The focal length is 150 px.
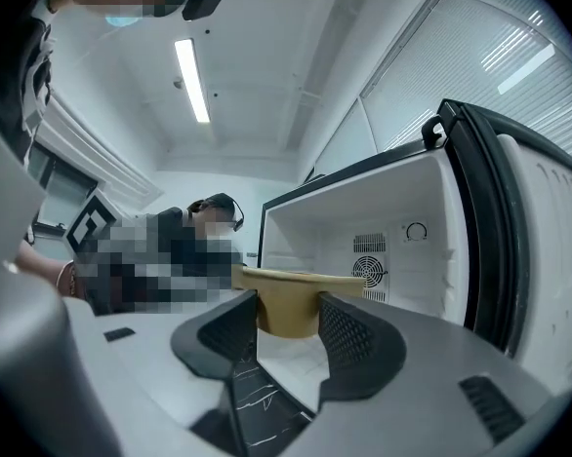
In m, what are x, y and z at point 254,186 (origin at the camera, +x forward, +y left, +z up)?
(2.826, 0.632, 0.832)

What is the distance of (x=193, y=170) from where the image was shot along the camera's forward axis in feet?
8.678

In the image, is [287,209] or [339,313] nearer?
[339,313]

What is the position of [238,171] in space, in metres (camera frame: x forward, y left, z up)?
(2.827, 0.975, 1.176)

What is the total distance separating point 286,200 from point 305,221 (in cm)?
10.7

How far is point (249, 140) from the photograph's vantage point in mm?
2965

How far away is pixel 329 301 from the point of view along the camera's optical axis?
0.083 m

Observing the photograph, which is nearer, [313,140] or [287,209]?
[287,209]

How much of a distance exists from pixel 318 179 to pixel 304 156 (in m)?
2.704

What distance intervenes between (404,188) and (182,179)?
343.1 centimetres

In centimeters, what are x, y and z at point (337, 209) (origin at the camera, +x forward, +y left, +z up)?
(31.0, -11.2, 4.0)

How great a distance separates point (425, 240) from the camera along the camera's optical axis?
25.3 cm

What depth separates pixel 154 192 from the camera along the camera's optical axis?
2331 millimetres

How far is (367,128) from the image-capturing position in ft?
2.926

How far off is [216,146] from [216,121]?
57.2cm

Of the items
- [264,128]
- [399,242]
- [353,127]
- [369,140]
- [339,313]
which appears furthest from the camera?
[264,128]

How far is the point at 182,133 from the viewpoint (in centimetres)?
242.0

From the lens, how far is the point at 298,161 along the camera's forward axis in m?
3.056

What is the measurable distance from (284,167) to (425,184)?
3.153 meters

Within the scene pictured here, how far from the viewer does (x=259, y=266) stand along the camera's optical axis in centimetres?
37.8

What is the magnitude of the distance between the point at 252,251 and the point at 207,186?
1554 mm

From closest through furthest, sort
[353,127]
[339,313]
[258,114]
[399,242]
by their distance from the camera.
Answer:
1. [339,313]
2. [399,242]
3. [353,127]
4. [258,114]

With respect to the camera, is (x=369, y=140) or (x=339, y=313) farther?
(x=369, y=140)
